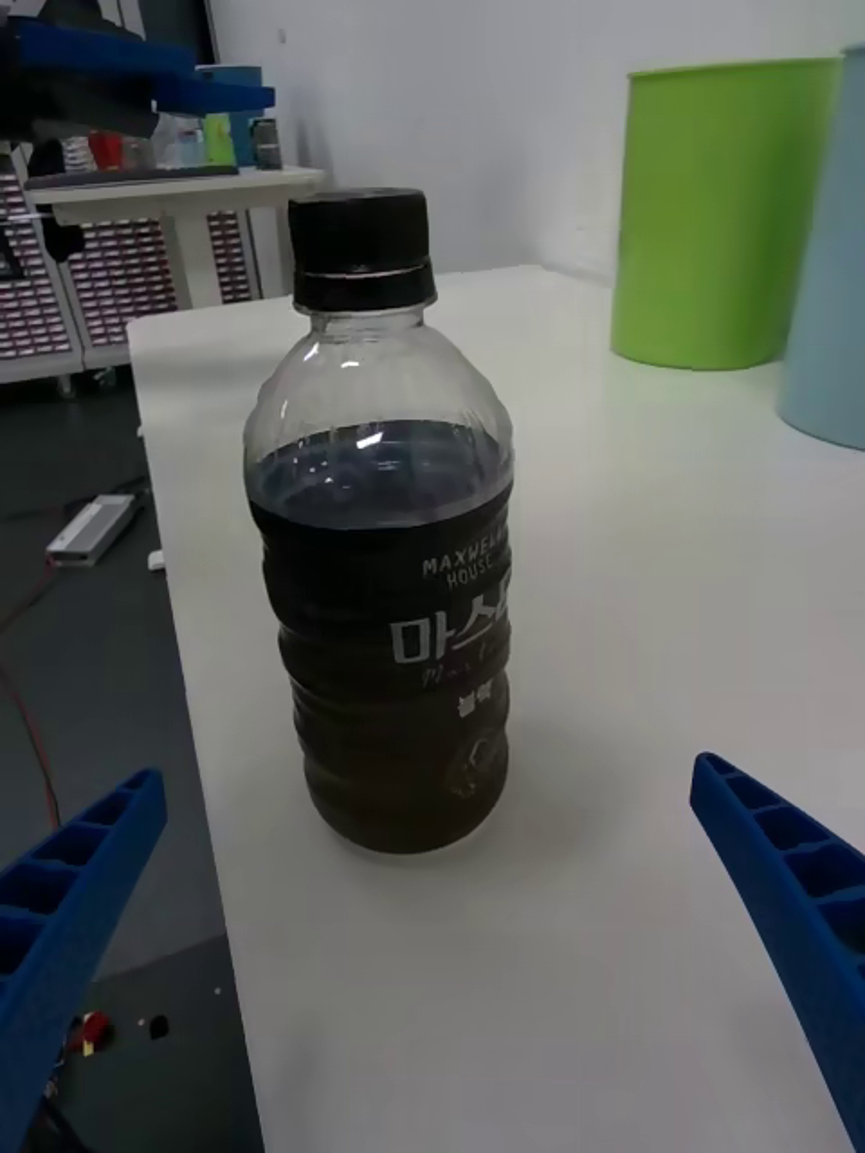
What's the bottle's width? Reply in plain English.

In reality, the bottle is 2.4 inches wide.

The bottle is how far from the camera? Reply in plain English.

Relative to the camera, the bottle sits at a depth of 6.2 inches.

